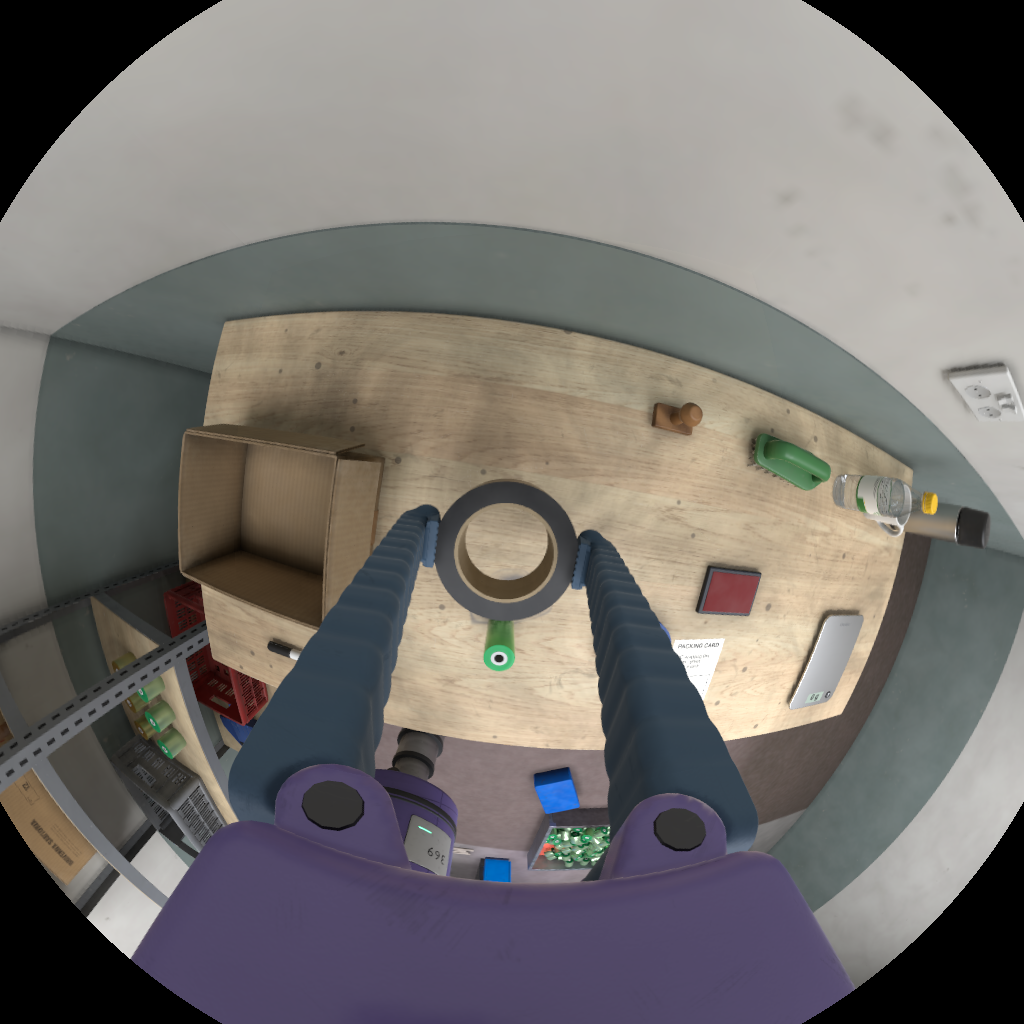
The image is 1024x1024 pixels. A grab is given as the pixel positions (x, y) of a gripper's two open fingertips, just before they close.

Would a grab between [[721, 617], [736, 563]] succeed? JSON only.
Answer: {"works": true}

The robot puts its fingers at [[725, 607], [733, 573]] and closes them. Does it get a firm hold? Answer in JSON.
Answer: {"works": false, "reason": "too_narrow"}

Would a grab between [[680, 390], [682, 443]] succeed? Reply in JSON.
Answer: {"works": true}

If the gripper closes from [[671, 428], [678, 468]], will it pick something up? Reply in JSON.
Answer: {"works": false, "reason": "finger_hits_object"}

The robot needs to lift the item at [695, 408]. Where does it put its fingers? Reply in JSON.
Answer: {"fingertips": [[676, 398], [687, 436]]}

